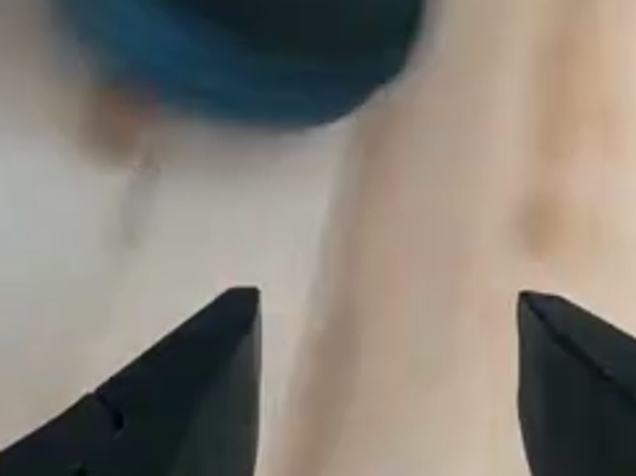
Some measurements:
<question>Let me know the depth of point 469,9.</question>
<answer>209 mm.</answer>
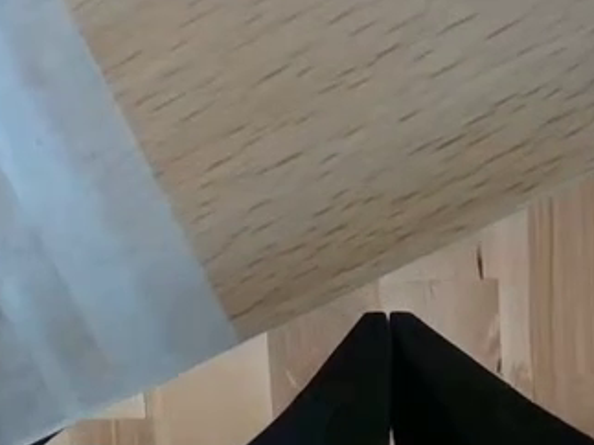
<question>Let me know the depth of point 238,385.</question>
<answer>236 mm.</answer>
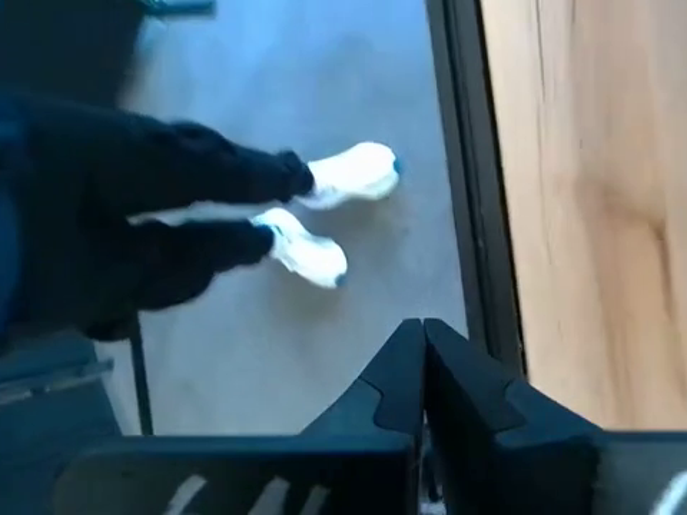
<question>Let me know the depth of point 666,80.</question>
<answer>139 mm.</answer>
